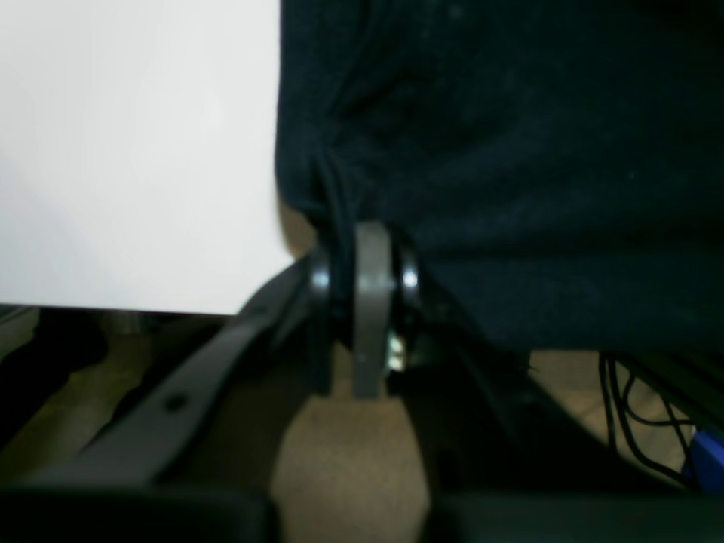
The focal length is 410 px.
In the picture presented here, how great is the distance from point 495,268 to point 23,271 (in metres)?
0.167

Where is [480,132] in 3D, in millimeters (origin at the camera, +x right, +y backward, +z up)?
(38, -133, 45)

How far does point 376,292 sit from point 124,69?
0.336 feet

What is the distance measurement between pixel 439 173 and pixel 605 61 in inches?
2.53

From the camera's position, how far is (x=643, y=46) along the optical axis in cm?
13.3

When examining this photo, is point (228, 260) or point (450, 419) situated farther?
point (228, 260)

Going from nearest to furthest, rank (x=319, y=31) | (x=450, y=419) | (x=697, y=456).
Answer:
1. (x=450, y=419)
2. (x=319, y=31)
3. (x=697, y=456)

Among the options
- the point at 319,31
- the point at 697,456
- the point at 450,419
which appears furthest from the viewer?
the point at 697,456

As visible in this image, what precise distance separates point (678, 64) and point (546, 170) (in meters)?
0.054

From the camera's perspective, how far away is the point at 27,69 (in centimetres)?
12.2

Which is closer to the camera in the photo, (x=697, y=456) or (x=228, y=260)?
(x=228, y=260)

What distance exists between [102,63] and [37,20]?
22 millimetres

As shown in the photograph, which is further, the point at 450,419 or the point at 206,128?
the point at 206,128

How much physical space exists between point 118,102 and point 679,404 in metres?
0.473

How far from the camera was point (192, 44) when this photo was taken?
0.118 metres

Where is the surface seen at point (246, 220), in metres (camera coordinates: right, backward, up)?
(-0.038, -0.134, 0.017)

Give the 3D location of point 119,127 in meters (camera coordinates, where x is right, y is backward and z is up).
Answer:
(-0.075, -0.125, 0.045)

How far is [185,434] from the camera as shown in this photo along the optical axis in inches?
2.17

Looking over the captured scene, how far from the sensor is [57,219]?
0.135m

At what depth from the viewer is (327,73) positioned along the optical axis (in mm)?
121

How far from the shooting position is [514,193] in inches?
5.36

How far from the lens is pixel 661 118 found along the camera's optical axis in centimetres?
13.6

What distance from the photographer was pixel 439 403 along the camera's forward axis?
84mm
